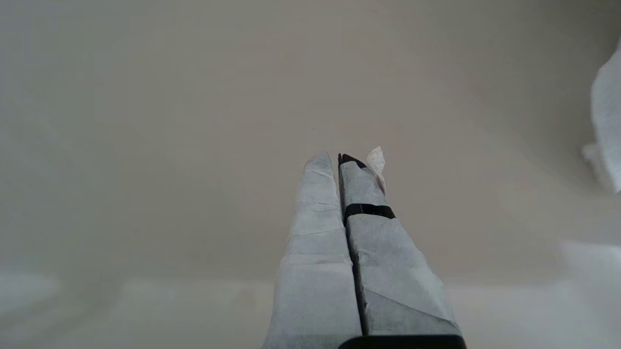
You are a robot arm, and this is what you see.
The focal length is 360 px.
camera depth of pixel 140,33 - 240 millimeters.
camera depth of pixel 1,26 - 239 millimeters.
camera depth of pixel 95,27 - 240 millimeters.
